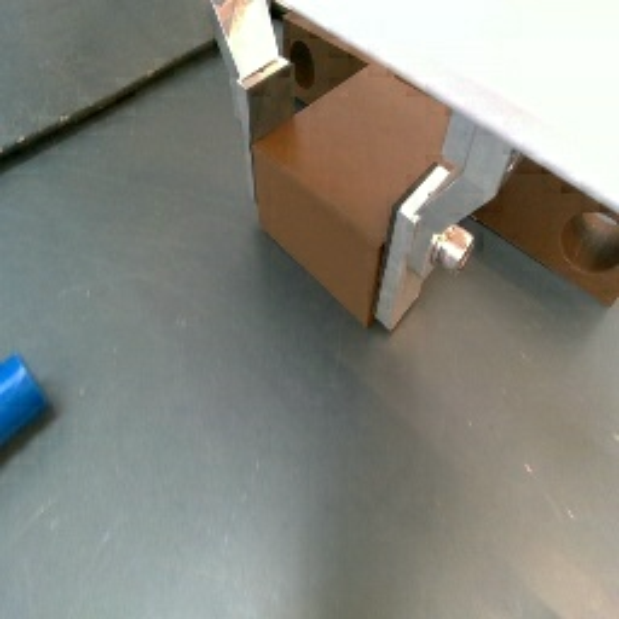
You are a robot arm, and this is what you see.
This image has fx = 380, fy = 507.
From the lens, the spot at (395, 35) is about 72 mm away.
Between the spot at (397, 436) and the spot at (390, 583), the one that comes first in depth is the spot at (390, 583).
Measured from the camera, the spot at (192, 88) sits behind the spot at (380, 554) by 132 mm.
The range from the camera to the spot at (298, 596) is 95 mm.
From the lens, the spot at (325, 567) is about 98 mm away.
A string stretched from the spot at (397, 436) to the spot at (390, 583) would measure 32 mm.
